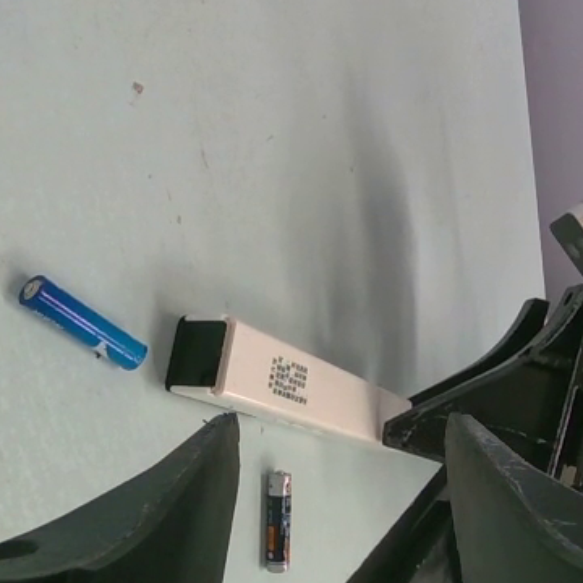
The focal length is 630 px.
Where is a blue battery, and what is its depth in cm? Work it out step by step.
Location: (39, 295)
Endpoints: (25, 286), (143, 361)
Size in the image = √((143 − 25)² + (361 − 286)²) = 140 px
Real size ≈ 4.4 cm
Distance from the camera = focal length × real size ÷ size in the image = 630 × 4.4 ÷ 140 = 19.8 cm
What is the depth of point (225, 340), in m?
0.226
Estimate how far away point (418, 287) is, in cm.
41.6
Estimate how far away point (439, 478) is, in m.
0.448
